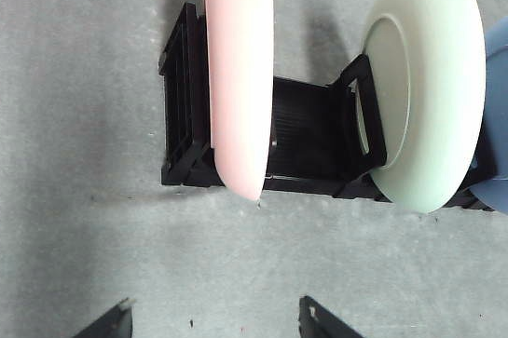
<question>What's the distance from the claw tips to the pale white plate seen at (x=424, y=44)?</question>
<answer>approximately 238 mm</answer>
